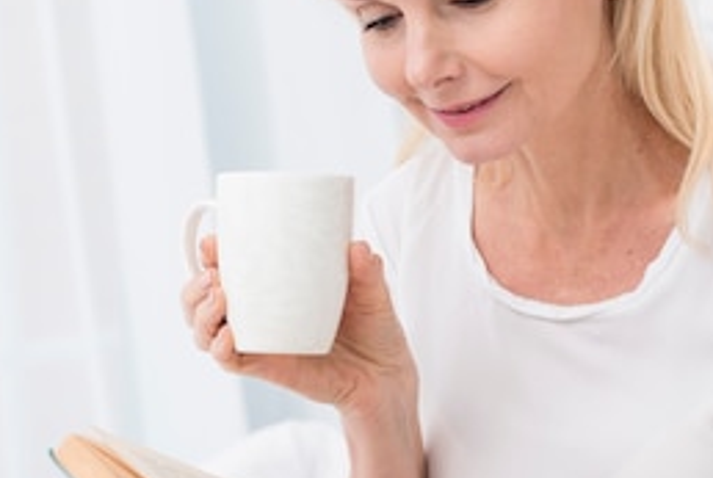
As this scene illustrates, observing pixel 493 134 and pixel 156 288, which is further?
pixel 156 288

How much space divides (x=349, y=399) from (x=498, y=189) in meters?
0.20

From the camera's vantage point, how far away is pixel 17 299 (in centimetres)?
299

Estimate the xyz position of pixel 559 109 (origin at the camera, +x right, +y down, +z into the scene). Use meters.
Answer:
(0.13, -0.09, 1.40)

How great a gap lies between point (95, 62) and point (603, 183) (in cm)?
167

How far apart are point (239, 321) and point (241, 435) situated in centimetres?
178

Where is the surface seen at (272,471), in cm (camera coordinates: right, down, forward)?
(-7, 20, 182)

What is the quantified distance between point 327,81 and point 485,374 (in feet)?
5.61

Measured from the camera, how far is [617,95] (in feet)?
4.84

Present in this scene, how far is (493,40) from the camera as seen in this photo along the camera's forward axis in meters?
1.36

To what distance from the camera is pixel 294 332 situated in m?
1.30

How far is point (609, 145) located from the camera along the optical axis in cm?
148

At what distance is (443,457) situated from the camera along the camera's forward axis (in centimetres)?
157

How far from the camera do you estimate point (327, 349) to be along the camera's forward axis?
1326 millimetres

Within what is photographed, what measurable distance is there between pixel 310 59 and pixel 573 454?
1.78 m

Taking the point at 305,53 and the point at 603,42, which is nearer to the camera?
the point at 603,42

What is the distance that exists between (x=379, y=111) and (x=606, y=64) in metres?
1.81

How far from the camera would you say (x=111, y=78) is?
3.02 meters

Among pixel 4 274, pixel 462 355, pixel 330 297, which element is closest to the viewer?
pixel 330 297

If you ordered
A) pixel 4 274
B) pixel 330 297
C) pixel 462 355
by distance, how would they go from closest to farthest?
pixel 330 297 < pixel 462 355 < pixel 4 274

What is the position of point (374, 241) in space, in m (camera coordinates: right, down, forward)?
(0.01, 0.00, 1.66)

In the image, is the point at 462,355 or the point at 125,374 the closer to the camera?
the point at 462,355

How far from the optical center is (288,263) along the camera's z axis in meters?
1.29
